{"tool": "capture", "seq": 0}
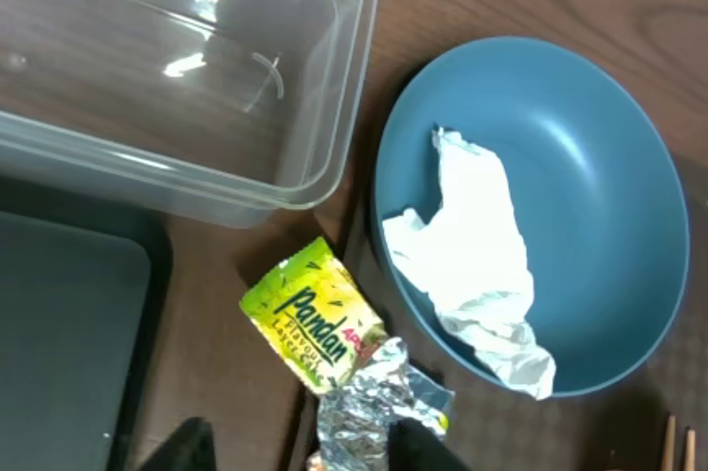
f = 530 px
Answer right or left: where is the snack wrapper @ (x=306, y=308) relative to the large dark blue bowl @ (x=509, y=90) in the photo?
left
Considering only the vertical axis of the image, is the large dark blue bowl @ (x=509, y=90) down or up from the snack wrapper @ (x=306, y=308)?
up
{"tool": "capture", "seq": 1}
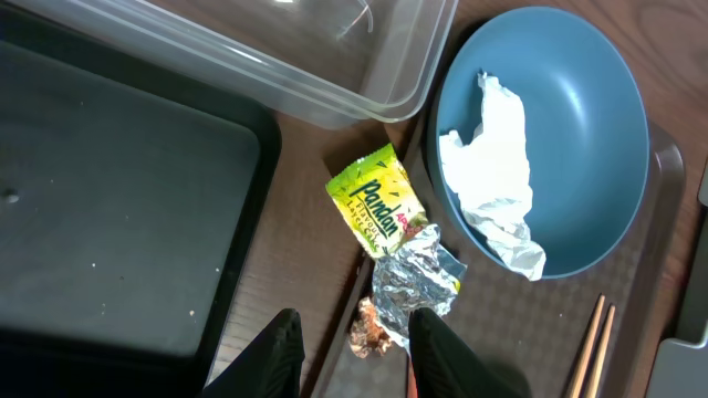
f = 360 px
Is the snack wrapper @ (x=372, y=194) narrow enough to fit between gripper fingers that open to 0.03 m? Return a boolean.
false
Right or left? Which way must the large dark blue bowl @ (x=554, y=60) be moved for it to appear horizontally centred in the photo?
left
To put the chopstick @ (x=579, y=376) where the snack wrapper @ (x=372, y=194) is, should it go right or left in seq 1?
left
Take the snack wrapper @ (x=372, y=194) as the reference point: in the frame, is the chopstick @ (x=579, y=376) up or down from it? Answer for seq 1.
down
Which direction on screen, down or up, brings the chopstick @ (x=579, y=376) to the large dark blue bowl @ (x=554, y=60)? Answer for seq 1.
up
